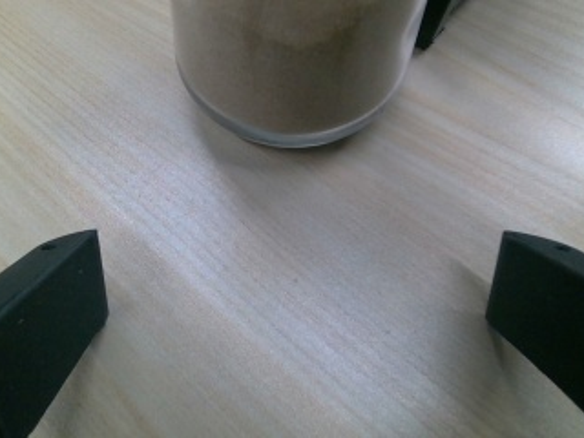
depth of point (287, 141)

15 cm

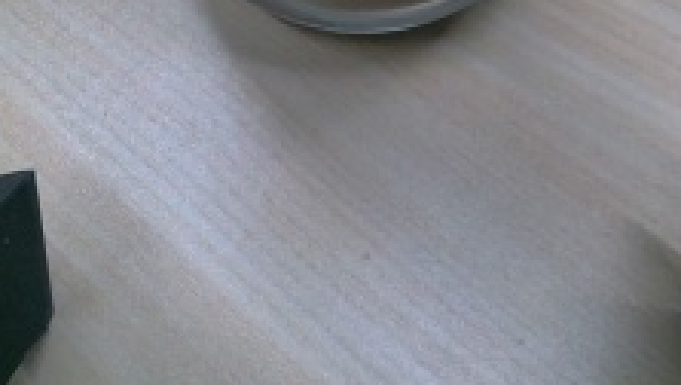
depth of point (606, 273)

14 cm

